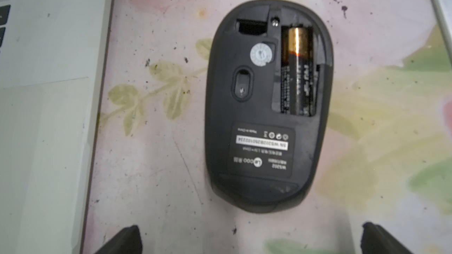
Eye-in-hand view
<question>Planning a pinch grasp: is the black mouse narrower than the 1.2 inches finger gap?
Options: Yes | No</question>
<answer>No</answer>
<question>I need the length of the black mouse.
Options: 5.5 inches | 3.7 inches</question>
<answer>3.7 inches</answer>
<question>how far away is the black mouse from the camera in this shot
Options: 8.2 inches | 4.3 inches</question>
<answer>4.3 inches</answer>
